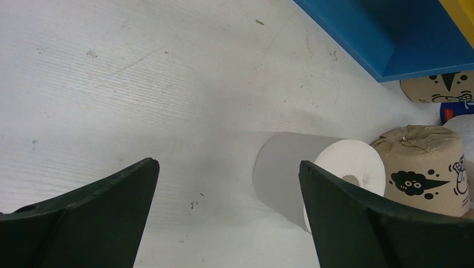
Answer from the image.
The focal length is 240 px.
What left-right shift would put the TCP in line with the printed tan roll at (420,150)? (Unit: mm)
Estimate: 249 millimetres to the right.
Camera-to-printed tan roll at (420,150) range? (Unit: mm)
Maybe 317 millimetres.
